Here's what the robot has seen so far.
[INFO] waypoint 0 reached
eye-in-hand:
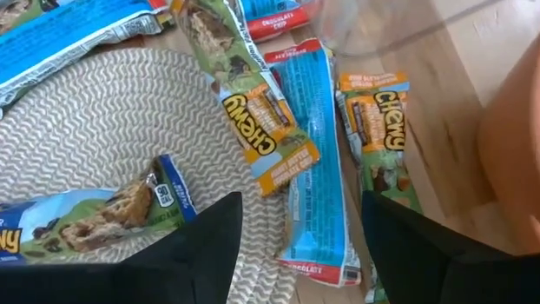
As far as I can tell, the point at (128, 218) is 0.14 metres from the camera.
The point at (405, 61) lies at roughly 0.17 metres from the camera.
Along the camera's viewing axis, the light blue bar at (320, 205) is 0.14 metres out.
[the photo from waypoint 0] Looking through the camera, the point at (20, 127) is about 0.18 metres away.
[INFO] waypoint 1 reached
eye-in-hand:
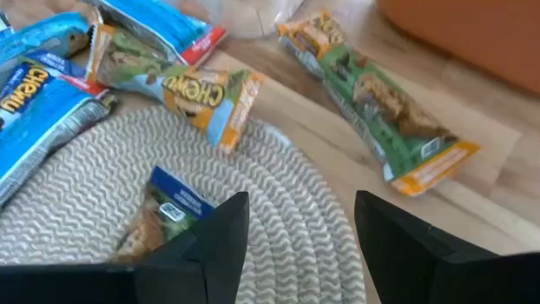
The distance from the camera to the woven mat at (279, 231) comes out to 0.14 metres.
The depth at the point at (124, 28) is 0.20 metres.
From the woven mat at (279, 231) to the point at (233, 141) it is 0.05 metres.
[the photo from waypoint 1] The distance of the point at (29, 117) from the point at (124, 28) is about 0.08 metres.
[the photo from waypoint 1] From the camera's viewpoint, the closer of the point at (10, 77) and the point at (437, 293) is the point at (437, 293).
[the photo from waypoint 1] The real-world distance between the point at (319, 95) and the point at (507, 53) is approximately 0.10 metres.
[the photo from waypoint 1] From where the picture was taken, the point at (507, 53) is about 0.14 metres away.
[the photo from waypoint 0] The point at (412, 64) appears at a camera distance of 0.17 metres.
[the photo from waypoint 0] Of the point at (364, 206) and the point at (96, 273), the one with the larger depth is the point at (364, 206).
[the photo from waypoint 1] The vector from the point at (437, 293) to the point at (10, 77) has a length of 0.25 metres.
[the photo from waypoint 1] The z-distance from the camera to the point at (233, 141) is 0.15 metres.
